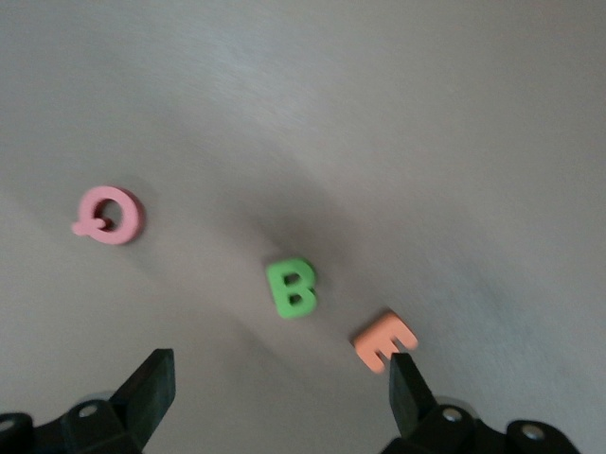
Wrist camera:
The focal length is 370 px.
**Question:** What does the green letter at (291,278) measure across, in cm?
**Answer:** approx. 2.4 cm

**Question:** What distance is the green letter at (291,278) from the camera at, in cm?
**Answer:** approx. 20.5 cm

